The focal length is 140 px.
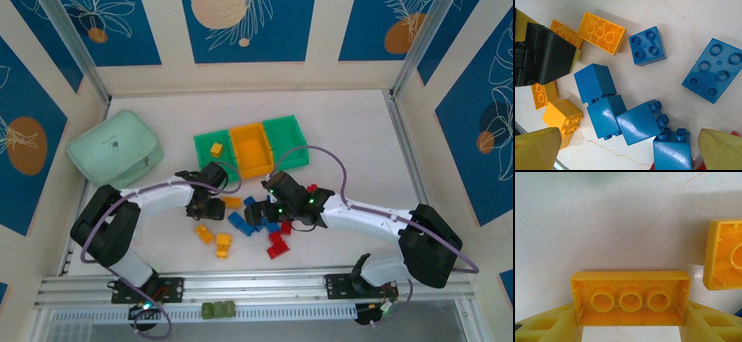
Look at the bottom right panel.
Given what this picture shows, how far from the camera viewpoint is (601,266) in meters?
0.085

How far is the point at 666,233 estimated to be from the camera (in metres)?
0.079

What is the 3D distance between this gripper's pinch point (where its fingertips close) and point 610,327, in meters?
0.023

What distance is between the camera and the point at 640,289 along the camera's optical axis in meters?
0.080

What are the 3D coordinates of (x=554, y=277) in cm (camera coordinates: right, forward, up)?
(-4.7, 8.8, -1.3)

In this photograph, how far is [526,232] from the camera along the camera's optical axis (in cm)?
7.9

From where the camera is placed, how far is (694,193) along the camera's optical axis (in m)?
0.072

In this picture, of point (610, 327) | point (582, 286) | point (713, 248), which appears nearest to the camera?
point (713, 248)

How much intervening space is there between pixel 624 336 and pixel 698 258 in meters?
0.076

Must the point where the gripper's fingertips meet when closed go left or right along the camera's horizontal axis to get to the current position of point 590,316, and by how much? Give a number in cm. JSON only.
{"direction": "left", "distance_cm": 2.4}

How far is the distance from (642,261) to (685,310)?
3.8cm

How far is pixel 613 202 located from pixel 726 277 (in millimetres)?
67

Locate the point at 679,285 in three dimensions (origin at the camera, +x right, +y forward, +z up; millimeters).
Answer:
(29, 79, -16)

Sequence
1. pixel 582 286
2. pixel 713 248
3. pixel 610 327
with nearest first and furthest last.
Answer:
pixel 713 248
pixel 582 286
pixel 610 327

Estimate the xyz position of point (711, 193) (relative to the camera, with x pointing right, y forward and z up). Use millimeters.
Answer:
(44, 72, 33)

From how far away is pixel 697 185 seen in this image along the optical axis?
0.233 ft

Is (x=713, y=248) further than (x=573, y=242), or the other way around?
(x=573, y=242)

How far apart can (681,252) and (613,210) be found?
0.046m

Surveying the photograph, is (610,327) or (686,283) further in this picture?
(610,327)

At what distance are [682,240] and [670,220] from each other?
14 millimetres

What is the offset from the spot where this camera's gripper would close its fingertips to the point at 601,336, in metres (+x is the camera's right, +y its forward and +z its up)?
(-0.022, 0.009, -0.024)

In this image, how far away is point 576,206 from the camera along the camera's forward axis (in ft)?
0.244

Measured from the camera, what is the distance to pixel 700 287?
0.090m

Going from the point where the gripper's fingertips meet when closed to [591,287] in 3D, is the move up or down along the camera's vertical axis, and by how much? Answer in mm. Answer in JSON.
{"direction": "up", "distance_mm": 17}

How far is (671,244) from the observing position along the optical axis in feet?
0.265

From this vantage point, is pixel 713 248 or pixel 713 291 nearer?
pixel 713 248
